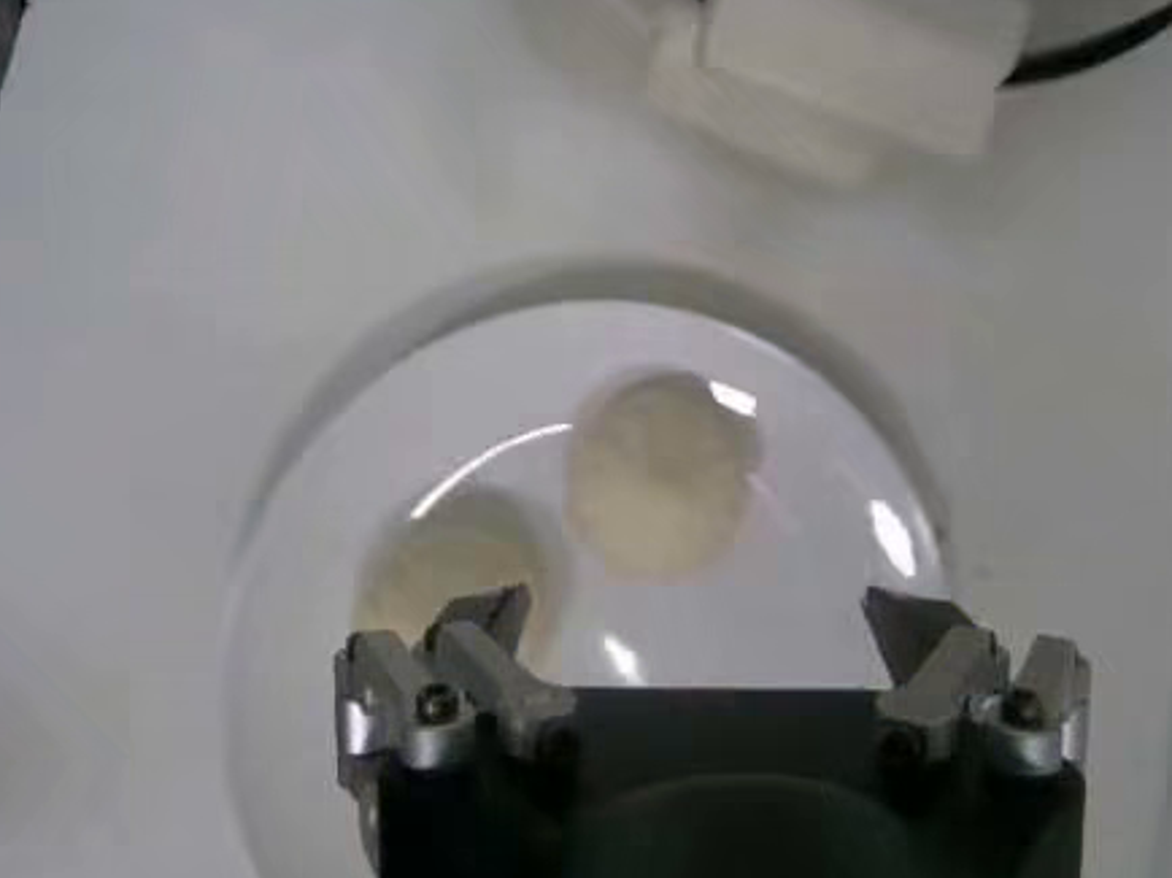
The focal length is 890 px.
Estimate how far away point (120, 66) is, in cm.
36.8
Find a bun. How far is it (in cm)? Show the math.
Location: (660, 468)
Edges: (664, 374), (664, 576)
Apparent span = 576 - 374 = 202 px
Physical span ~ 9.1 cm
Depth = focal length * physical span / apparent span = 890 * 9.1 / 202 = 40.1 cm
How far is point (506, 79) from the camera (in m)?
0.400
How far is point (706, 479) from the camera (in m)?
0.403
